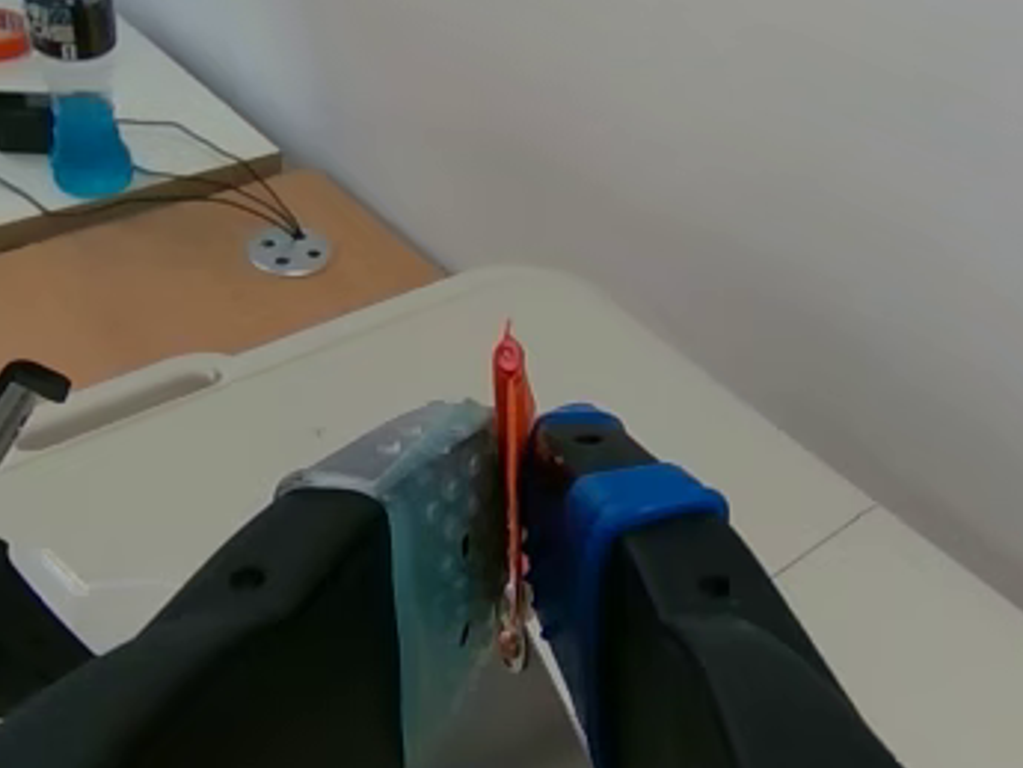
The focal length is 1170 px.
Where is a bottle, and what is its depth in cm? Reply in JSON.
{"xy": [66, 1], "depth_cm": 93.0}
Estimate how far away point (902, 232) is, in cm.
69.0
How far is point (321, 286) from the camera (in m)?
1.018
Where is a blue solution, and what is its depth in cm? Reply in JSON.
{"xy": [93, 164], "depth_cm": 104.5}
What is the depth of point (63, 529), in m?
0.501
